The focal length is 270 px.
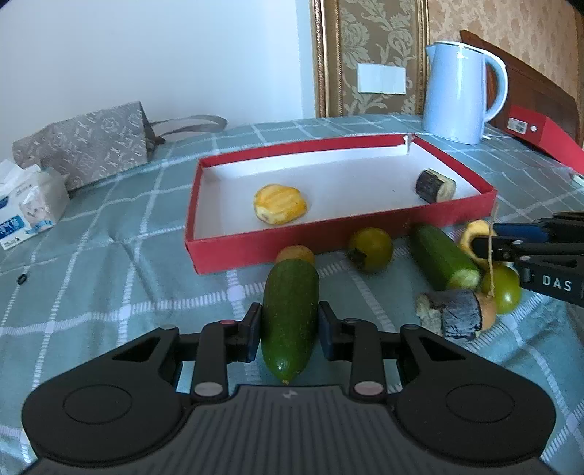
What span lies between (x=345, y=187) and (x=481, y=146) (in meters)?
0.437

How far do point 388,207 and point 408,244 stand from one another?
2.48 inches

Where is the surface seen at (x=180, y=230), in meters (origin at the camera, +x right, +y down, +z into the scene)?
(-0.110, -0.014, 0.261)

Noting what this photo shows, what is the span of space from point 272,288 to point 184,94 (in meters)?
0.698

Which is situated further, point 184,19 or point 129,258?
point 184,19

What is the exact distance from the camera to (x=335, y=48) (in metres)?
0.575

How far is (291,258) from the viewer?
6.70 inches

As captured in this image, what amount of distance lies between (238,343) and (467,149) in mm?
570

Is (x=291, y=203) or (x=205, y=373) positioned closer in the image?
(x=205, y=373)

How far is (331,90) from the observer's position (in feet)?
2.109

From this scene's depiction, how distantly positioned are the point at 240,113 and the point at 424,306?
0.725 metres

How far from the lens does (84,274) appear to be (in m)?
0.211

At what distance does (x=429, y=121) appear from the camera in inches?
20.55

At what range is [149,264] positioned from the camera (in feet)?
0.718

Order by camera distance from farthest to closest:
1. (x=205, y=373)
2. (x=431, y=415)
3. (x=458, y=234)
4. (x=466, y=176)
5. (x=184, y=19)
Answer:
(x=184, y=19)
(x=466, y=176)
(x=458, y=234)
(x=205, y=373)
(x=431, y=415)

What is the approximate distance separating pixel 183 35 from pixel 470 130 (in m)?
0.742

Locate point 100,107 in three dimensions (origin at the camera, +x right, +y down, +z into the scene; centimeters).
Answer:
(-52.1, -37.6, 54.8)

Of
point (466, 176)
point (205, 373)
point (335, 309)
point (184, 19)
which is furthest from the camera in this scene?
point (184, 19)

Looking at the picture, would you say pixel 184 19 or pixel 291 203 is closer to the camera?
pixel 291 203

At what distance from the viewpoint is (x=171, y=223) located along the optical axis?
27.1 cm

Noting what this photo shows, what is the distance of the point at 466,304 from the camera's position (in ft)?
0.430

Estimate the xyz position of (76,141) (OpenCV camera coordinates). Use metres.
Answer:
(-0.373, -0.179, 0.346)

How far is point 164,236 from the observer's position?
0.828ft
